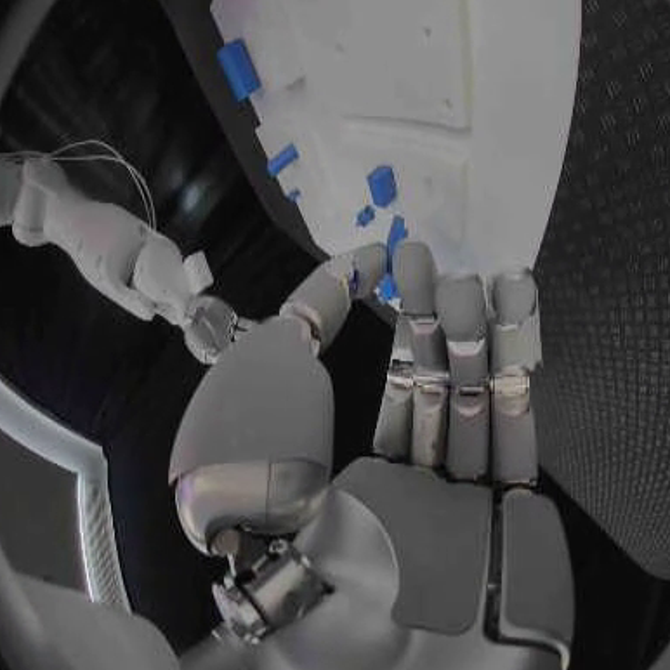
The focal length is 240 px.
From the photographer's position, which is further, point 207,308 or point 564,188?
point 207,308

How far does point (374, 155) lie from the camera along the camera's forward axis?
15.2 cm

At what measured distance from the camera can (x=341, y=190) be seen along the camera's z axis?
234 millimetres

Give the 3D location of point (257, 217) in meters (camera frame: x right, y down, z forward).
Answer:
(-0.471, -0.552, 1.324)

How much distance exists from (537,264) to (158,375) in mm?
1655

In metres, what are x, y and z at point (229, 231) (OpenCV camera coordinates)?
(-0.613, -0.466, 1.259)

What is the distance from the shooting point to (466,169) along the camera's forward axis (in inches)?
3.87

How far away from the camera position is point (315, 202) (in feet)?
0.943

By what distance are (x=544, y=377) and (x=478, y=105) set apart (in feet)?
0.597

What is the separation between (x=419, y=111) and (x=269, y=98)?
215 millimetres

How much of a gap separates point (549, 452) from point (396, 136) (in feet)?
1.037

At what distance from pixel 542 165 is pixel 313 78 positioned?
0.175m

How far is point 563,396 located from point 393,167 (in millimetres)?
207

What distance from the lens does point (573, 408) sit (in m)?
0.134

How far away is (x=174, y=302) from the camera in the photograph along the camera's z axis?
0.321 metres

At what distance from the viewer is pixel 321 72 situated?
0.452ft

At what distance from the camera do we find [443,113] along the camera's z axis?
0.291 feet

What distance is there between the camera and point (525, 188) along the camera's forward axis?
0.083 metres

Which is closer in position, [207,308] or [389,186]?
[389,186]

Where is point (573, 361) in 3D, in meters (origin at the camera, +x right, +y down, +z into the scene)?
(0.168, 0.018, 0.114)

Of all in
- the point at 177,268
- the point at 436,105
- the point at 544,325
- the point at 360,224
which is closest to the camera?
the point at 436,105

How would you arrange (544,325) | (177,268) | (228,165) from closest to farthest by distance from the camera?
(544,325), (177,268), (228,165)

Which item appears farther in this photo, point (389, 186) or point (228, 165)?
point (228, 165)
